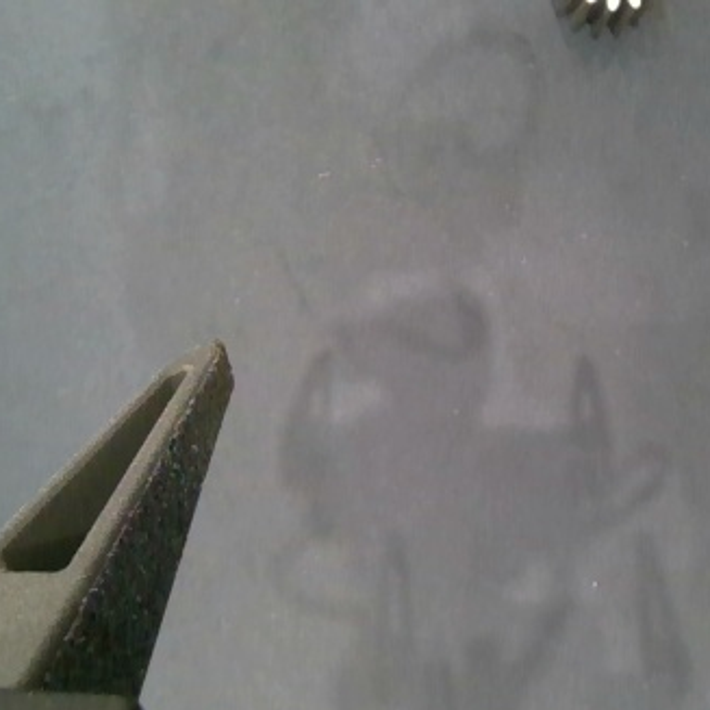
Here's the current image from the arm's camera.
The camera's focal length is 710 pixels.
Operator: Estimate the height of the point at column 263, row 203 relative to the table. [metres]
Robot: 0.000 m
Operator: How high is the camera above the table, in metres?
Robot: 0.285 m
